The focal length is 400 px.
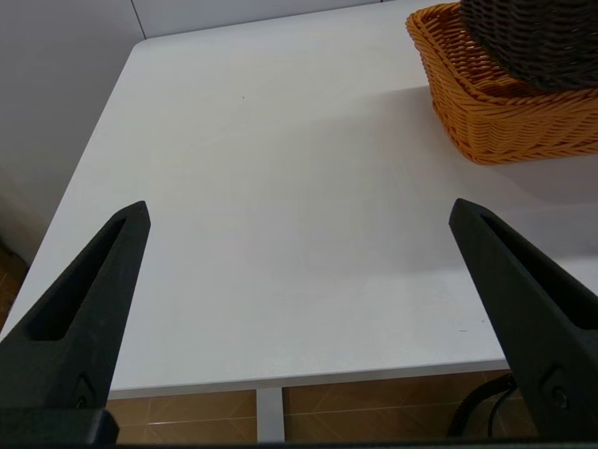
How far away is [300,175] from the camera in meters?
0.406

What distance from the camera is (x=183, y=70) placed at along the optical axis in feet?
1.883

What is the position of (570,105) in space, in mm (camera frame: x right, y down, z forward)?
(215, -95, 331)

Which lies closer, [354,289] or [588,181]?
[354,289]

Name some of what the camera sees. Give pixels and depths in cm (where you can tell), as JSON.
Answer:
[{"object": "orange-tan basket", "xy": [532, 125], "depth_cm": 35.2}, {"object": "dark basket", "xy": [569, 43]}]

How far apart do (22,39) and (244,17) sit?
36.9 centimetres

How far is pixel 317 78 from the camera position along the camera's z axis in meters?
0.522

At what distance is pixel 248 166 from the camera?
42.2 cm

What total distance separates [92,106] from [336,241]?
0.620 m

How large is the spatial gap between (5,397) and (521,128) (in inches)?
15.46

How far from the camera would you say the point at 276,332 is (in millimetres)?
296

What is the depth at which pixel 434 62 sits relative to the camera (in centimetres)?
36.9

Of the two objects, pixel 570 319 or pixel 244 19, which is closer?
pixel 570 319

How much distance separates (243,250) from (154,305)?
8.6 cm

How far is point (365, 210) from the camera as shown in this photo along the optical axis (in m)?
0.369

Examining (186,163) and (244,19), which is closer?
(186,163)

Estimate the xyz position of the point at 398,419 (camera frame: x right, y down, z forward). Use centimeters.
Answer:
(19.3, 38.2, 79.0)

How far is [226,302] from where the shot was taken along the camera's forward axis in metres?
0.317
